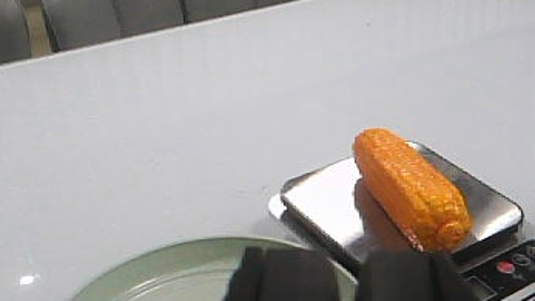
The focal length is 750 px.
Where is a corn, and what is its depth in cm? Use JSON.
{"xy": [417, 196], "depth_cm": 48.6}
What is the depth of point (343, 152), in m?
0.688
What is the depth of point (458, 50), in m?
0.903
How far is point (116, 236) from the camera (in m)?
0.573
